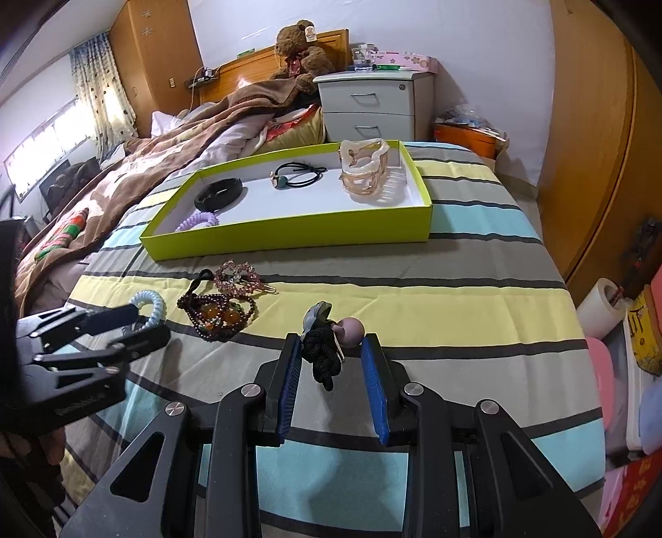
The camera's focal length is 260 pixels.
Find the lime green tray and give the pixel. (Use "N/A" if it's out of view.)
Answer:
(289, 234)
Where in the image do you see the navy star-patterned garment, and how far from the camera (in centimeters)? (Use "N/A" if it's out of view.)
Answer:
N/A
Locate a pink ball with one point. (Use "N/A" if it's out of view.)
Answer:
(351, 332)
